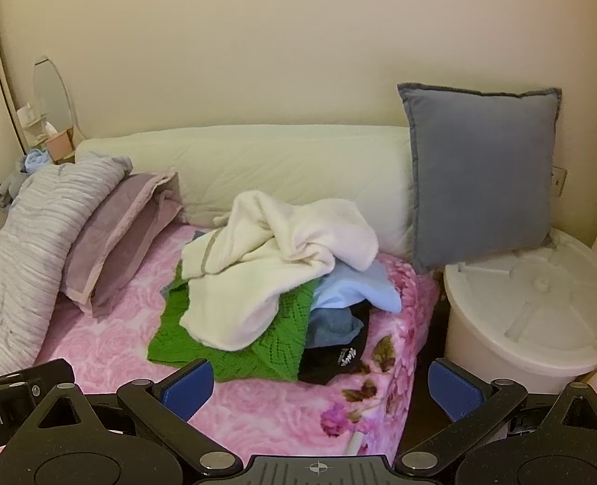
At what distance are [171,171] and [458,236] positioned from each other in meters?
0.825

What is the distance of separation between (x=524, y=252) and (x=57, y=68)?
6.542ft

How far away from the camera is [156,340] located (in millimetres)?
713

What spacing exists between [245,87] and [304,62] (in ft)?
0.691

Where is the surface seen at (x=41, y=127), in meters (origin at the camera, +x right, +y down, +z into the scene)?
(-1.425, -0.688, 1.455)

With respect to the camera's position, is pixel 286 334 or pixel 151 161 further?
pixel 151 161

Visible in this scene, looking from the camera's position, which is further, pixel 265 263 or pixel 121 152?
pixel 121 152

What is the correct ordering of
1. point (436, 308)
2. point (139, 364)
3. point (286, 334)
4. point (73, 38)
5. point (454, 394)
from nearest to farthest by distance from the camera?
1. point (454, 394)
2. point (286, 334)
3. point (139, 364)
4. point (436, 308)
5. point (73, 38)

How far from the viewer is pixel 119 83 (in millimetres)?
1156

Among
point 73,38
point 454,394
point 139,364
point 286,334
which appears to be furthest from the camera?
point 73,38

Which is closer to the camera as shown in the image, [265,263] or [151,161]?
[265,263]

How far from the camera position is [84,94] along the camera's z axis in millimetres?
1252

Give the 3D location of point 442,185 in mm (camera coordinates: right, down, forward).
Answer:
(305, -128, 692)

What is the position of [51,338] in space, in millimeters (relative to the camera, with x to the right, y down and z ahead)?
(-711, 244, 776)

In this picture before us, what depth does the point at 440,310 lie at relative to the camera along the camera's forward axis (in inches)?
36.17

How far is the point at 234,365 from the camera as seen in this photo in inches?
23.57

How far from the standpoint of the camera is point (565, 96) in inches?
24.63

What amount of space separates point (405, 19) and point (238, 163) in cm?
59.0

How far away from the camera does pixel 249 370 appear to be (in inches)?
23.35

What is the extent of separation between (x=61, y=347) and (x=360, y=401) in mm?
785

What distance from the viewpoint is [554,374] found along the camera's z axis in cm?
49.4

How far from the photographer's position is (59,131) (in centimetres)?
140.7

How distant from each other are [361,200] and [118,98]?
1097 millimetres
